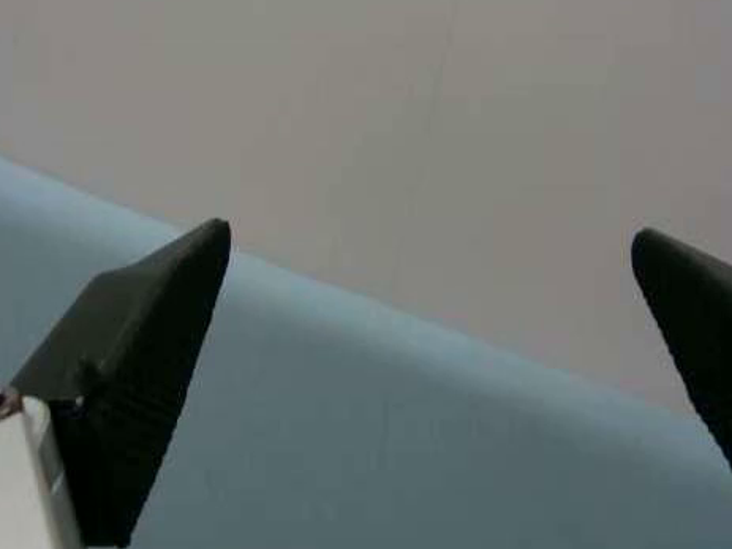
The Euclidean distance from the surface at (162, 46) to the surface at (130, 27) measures 46 mm.
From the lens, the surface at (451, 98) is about 709 mm away.
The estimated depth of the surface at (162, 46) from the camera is 694 mm.
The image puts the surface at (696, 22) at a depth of 710 mm.
